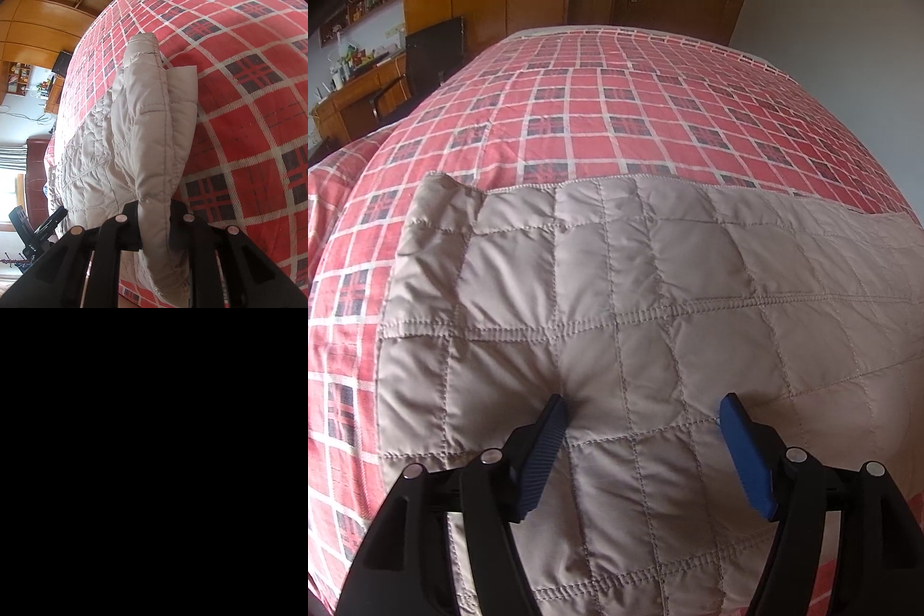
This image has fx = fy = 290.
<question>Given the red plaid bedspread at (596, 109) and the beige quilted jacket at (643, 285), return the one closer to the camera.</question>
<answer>The beige quilted jacket.</answer>
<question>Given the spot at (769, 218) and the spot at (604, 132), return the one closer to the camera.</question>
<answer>The spot at (769, 218).</answer>
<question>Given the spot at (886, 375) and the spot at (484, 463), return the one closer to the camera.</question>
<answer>The spot at (484, 463).</answer>
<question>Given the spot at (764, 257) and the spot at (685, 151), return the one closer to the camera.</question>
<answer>The spot at (764, 257).</answer>
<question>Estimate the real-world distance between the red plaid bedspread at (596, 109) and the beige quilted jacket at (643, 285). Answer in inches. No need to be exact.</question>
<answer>roughly 11 inches</answer>
